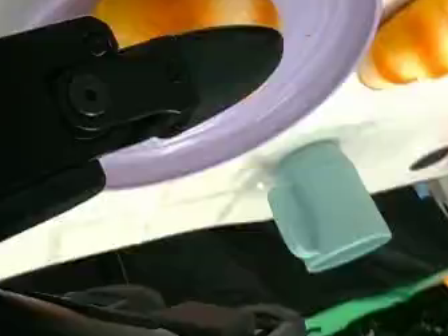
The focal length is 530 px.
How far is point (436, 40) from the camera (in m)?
0.29
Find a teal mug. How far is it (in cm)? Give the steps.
Position in the image: (329, 221)
Endpoints: (280, 231), (362, 184)
Span in pixels = sqrt((362 - 280)^2 + (231 - 184)^2) = 95 px
Physical span: about 8.3 cm
Depth = focal length * physical span / span in pixels = 530 * 8.3 / 95 = 46.3 cm
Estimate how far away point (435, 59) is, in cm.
29.7
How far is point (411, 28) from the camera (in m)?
0.30
